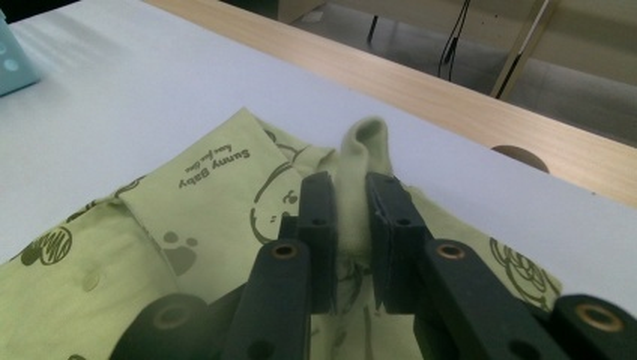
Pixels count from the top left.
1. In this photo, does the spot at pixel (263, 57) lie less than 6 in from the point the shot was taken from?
No.
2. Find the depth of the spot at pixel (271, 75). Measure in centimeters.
About 31.2 cm from the camera.
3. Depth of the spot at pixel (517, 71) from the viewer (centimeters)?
The depth is 119.8 cm.
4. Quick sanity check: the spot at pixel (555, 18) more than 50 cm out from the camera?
Yes.
